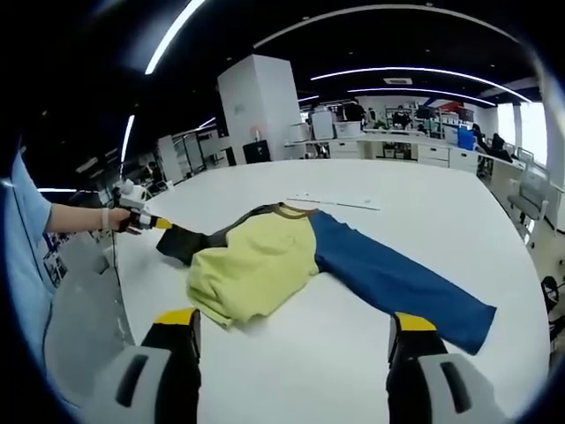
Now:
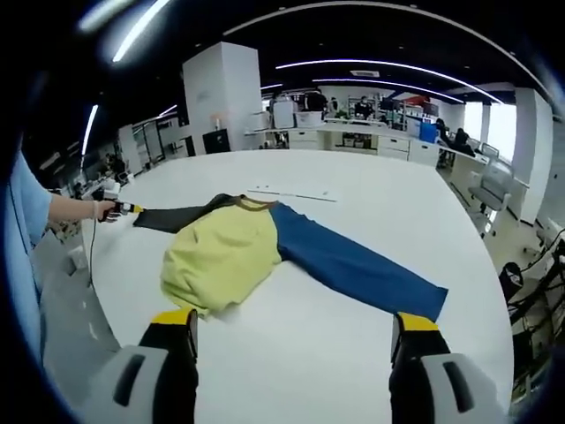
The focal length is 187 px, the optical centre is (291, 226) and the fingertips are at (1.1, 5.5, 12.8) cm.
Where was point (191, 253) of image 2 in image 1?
[220, 258]
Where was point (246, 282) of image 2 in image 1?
[277, 292]
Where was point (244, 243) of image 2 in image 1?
[280, 251]
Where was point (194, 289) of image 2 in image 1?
[219, 296]
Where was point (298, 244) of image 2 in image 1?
[338, 254]
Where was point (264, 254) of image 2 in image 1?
[300, 264]
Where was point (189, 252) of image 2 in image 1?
[218, 257]
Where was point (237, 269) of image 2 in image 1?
[269, 279]
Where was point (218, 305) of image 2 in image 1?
[243, 316]
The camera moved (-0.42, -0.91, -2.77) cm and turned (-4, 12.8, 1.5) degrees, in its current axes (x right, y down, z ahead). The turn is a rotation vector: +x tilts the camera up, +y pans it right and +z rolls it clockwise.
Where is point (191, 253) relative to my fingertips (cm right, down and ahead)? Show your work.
Same point in image 1: (220, 258)
Lens distortion: too large to triangulate
Estimated depth ~ 29.5 cm
Right of the camera ~ -17.9 cm
Down from the camera ~ 4.6 cm
Offset = (right, down, depth) - fingertips = (-17.9, 4.6, 29.5) - (1.1, 5.5, 12.8) = (-19.0, -0.9, 16.7) cm
Would the fingertips close on that exact spot? no
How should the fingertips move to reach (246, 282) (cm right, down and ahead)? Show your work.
Same point in image 1: (277, 292)
Lens distortion: too large to triangulate
Estimated depth ~ 29.0 cm
Right of the camera ~ -7.4 cm
Down from the camera ~ 9.1 cm
Offset = (right, down, depth) - fingertips = (-7.4, 9.1, 29.0) - (1.1, 5.5, 12.8) = (-8.5, 3.6, 16.2) cm
Would the fingertips close on that exact spot? no
